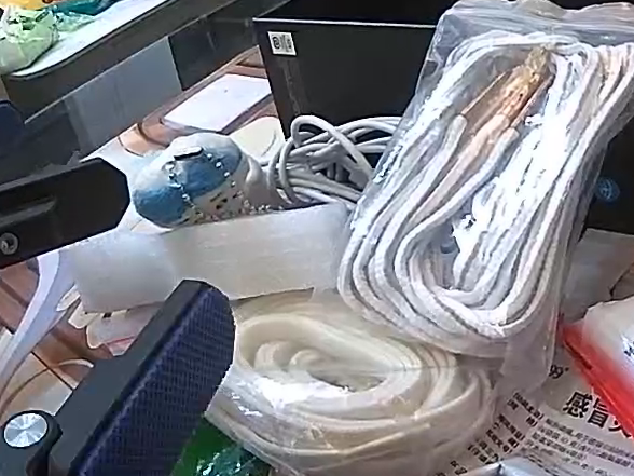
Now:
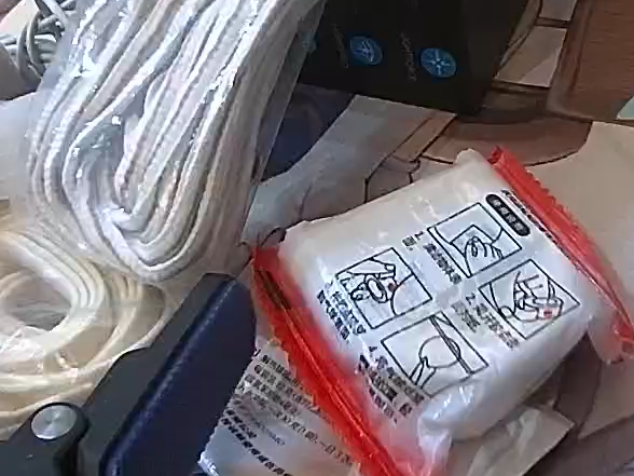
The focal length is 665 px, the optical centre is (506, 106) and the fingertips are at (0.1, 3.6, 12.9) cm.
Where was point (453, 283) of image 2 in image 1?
out of view
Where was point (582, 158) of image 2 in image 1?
out of view
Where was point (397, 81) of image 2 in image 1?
[629, 214]
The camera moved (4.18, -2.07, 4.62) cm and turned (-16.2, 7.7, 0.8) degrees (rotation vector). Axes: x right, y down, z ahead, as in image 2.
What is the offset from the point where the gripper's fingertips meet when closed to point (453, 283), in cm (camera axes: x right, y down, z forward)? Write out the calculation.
Match in image 1: out of view, so can't triangulate
Depth: about 11.6 cm
Right of the camera = (x - centre x) * depth / focal length = (453 - 506) * 11.6 / 665 = -0.9 cm
Down from the camera = (y - centre y) * depth / focal length = (283 - 106) * 11.6 / 665 = 3.1 cm
Offset = (right, down, depth) - fingertips = (-0.9, 3.1, 11.6) - (0.1, 3.6, 12.9) = (-1.0, -0.5, -1.3) cm
Between the fingers? yes
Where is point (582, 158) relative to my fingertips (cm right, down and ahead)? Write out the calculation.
Match in image 1: out of view, so can't triangulate
Depth: about 17.3 cm
Right of the camera = (x - centre x) * depth / focal length = (582 - 506) * 17.3 / 665 = 2.0 cm
Down from the camera = (y - centre y) * depth / focal length = (158 - 106) * 17.3 / 665 = 1.4 cm
Offset = (right, down, depth) - fingertips = (2.0, 1.4, 17.3) - (0.1, 3.6, 12.9) = (1.9, -2.2, 4.4) cm
Between the fingers? no
